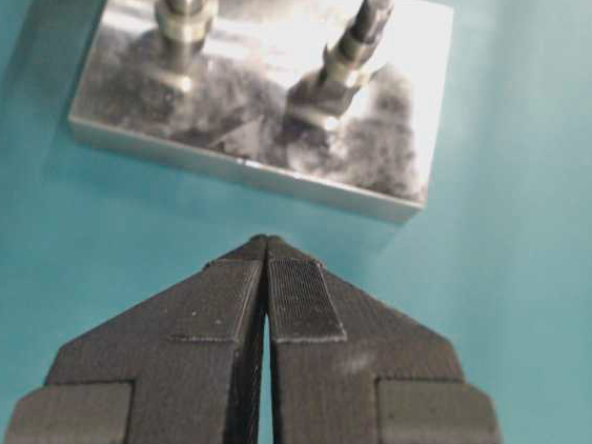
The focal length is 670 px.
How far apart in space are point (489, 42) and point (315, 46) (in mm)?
98

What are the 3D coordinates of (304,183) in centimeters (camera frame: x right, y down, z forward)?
(0.3, -1.6, 27.5)

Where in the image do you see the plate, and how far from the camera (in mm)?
(250,127), 273 mm

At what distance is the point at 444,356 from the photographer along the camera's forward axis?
0.274ft

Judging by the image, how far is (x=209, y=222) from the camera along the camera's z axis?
27.9cm

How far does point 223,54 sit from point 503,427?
194 millimetres

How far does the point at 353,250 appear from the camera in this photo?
0.942 ft

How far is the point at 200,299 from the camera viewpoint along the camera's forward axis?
105 millimetres

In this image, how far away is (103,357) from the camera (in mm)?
83

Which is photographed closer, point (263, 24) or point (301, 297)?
point (301, 297)

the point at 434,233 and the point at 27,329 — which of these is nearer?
the point at 27,329

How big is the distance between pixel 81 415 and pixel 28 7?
266 mm

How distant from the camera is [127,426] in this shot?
0.239 ft

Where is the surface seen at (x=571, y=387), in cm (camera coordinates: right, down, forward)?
(11.8, 7.1, 28.7)

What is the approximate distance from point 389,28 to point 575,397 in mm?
179

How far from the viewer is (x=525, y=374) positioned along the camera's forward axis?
0.28 metres

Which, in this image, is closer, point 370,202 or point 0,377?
point 0,377

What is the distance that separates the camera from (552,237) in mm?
307
